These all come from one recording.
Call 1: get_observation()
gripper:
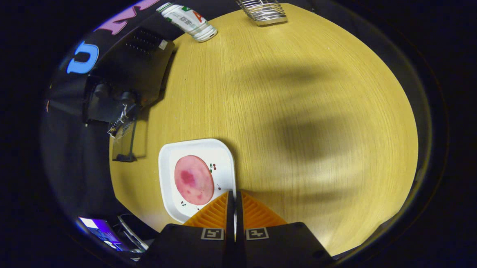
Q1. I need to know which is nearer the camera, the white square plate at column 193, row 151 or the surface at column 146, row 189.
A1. white square plate at column 193, row 151

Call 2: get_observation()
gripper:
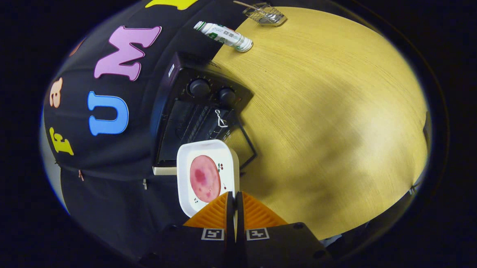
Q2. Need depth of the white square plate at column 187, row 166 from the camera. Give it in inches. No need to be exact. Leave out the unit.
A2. 9

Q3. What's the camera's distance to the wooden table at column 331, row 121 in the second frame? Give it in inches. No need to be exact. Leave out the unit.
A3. 8

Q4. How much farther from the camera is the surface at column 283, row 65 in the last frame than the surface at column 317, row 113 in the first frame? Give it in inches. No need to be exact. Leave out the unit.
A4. 6

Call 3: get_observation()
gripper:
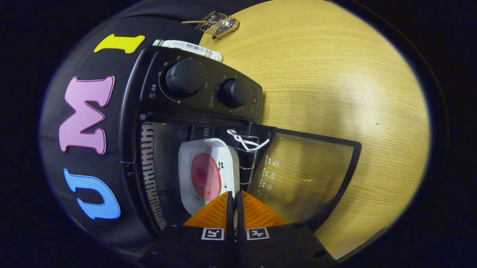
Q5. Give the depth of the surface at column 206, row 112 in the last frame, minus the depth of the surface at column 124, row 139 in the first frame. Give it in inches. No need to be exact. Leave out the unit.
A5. -9

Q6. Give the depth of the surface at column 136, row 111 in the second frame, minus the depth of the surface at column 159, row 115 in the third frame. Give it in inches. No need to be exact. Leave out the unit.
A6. 21

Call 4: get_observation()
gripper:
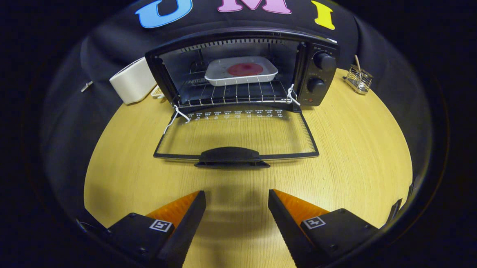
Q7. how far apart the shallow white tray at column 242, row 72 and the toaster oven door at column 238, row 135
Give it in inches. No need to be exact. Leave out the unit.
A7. 6

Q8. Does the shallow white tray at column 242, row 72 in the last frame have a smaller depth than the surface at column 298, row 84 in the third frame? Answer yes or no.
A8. No.

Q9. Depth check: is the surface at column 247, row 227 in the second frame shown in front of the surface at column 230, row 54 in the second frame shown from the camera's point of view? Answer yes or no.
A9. Yes.

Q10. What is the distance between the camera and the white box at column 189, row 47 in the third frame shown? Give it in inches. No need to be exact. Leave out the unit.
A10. 10

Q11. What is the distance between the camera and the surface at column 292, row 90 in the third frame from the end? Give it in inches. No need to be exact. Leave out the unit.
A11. 10

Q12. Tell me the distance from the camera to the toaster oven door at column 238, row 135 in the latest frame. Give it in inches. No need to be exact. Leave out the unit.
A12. 10

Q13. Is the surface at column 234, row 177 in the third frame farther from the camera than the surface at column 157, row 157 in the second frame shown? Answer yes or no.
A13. No.

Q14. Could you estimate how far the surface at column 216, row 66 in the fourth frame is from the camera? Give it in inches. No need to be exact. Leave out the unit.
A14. 12

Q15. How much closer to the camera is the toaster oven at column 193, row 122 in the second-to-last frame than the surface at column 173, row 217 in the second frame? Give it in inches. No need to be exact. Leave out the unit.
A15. 19

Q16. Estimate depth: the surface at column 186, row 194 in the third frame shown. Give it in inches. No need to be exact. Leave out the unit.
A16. 8

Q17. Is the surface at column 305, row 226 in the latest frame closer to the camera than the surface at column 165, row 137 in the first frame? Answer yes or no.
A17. Yes.

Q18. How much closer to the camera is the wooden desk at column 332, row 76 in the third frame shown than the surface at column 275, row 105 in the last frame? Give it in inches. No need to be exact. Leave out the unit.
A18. 4

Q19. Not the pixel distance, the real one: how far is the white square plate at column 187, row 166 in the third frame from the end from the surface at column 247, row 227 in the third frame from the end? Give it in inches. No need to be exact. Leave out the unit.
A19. 7

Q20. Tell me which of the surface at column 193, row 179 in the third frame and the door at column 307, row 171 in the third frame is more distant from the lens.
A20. surface at column 193, row 179 in the third frame

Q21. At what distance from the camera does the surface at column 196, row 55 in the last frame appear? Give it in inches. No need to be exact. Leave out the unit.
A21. 13

